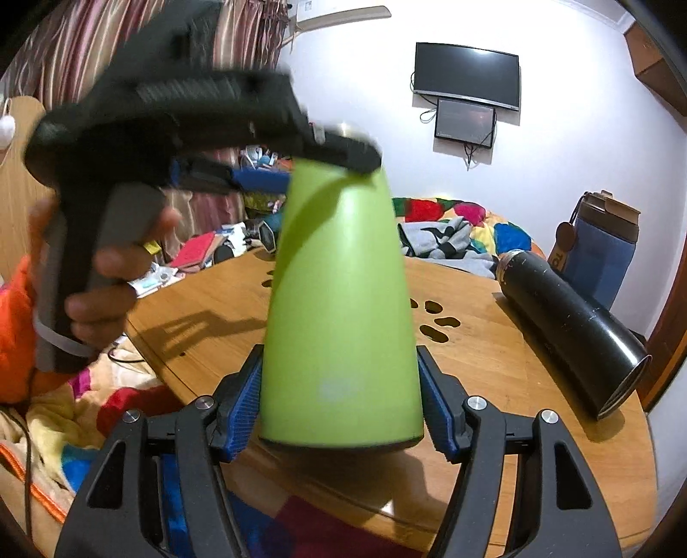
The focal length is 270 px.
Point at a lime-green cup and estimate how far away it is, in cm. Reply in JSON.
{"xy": [339, 365], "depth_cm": 8.1}
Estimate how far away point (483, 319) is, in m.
0.231
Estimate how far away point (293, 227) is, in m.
0.113
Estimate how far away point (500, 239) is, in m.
0.807
